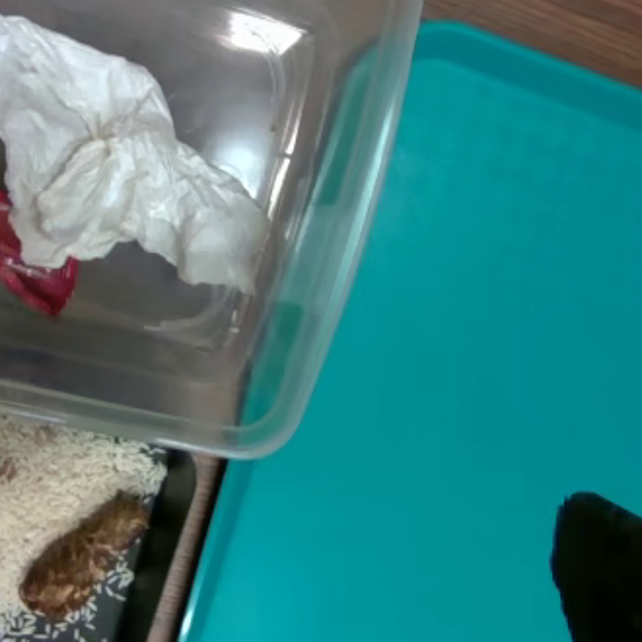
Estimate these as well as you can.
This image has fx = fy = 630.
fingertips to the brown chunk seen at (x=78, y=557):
242 mm
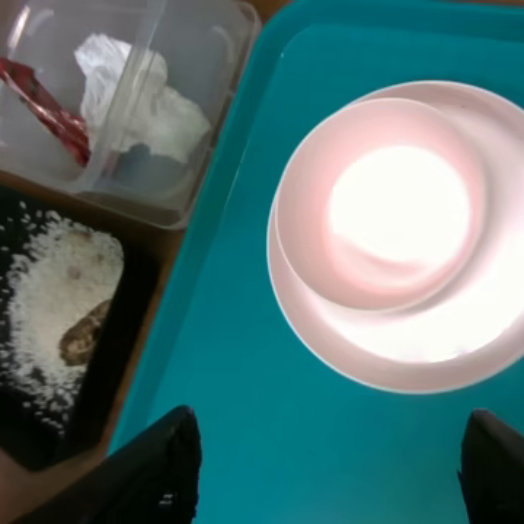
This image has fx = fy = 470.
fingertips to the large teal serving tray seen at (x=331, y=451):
222 mm
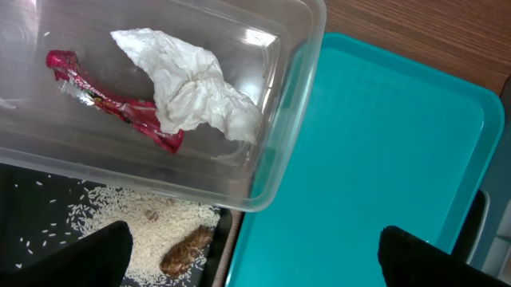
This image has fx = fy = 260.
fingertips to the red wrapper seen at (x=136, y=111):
210 mm
